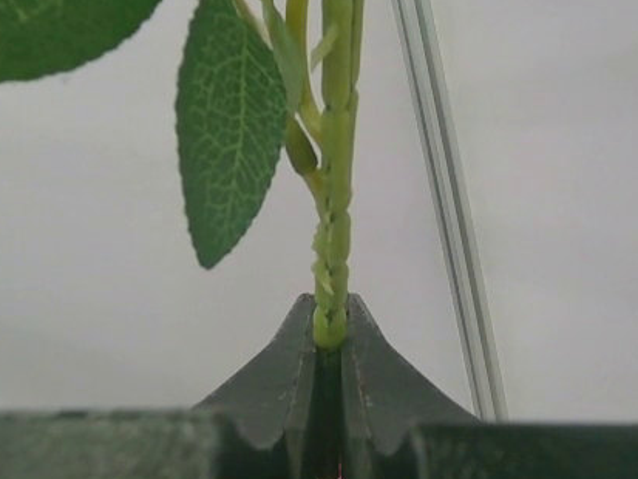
[request] Depth of the spot at (203, 319) from the viewer?
[reply] 24.0 inches.
[request] What's the front-to-back distance from the spot at (141, 332) to the spot at (419, 357), relative to the camera?
[reply] 5.0 inches.
[request] What's nearer the camera in this picture, the spot at (603, 136) or the spot at (447, 30)?
[reply] The spot at (603, 136).
[request] Say how far the spot at (136, 167) is from the spot at (419, 357).
[reply] 15.2 inches.
[request] How far is the spot at (447, 30) to the spot at (59, 371)?
[reply] 20.3 inches.
